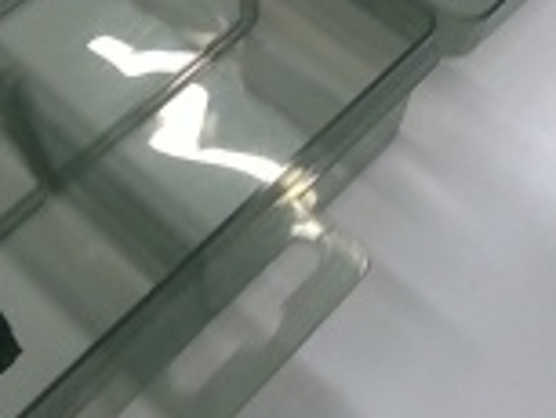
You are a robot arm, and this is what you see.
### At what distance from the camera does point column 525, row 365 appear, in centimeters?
Around 16.1 cm.

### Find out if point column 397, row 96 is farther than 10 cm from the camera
Yes.

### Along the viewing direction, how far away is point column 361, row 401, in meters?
Depth: 0.157 m.

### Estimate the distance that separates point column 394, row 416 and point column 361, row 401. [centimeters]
My estimate is 0.7 cm.

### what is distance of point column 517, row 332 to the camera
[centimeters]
Depth: 16.4 cm.

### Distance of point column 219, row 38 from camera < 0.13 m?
No.

